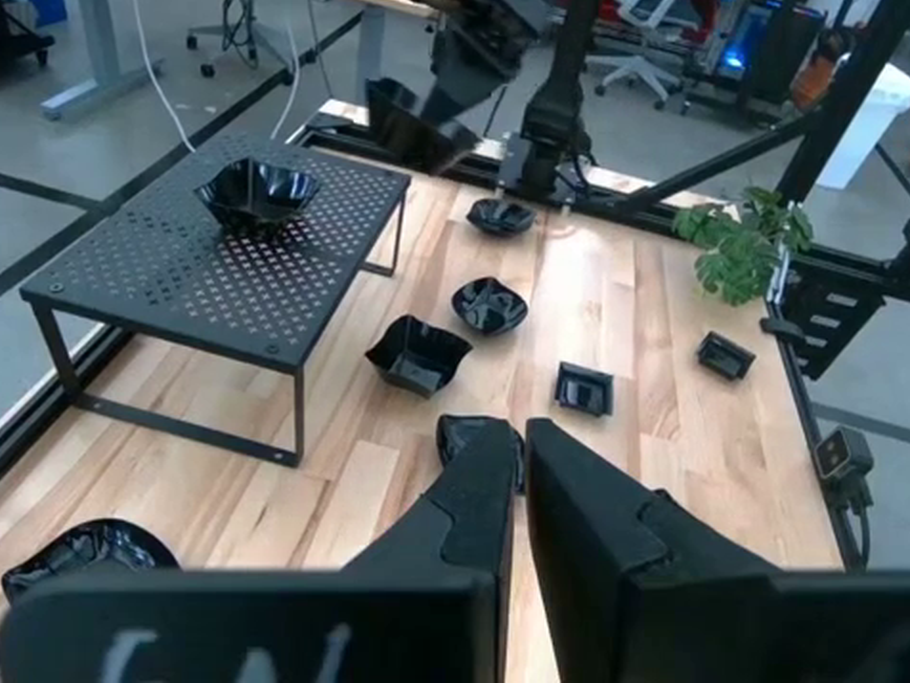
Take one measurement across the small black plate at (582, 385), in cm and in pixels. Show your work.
Real size ≈ 6.1 cm
Opposite edges: (557, 382), (612, 397)
Size in pixels = √((612 − 557)² + (397 − 382)²) = 57 px
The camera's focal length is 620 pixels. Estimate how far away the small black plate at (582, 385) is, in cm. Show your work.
Depth = focal length × real size / size in pixels = 620 × 6.1 / 57 = 66.4 cm
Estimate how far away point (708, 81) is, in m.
3.750
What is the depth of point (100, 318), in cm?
45.0
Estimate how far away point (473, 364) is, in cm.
67.4
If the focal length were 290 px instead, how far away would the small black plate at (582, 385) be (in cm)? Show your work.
Depth = focal length × real size / size in pixels = 290 × 6.1 / 57 = 31.0 cm
